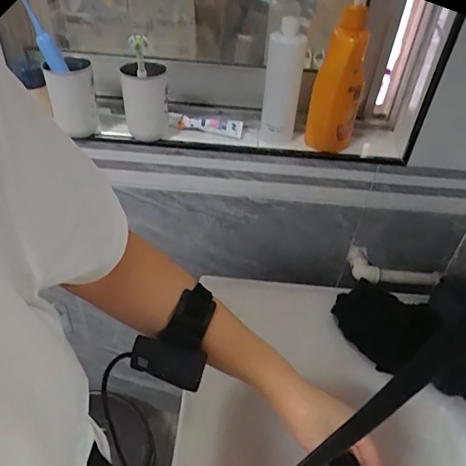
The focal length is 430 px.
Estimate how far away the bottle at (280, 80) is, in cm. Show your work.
Endpoints: (291, 16), (274, 145)
Real size ~ 22.5 cm
Apparent size = sqrt((291 - 274)**2 + (145 - 16)**2) = 130 px
Distance from the camera = focal length * real size / apparent size = 430 * 22.5 / 130 = 74.4 cm
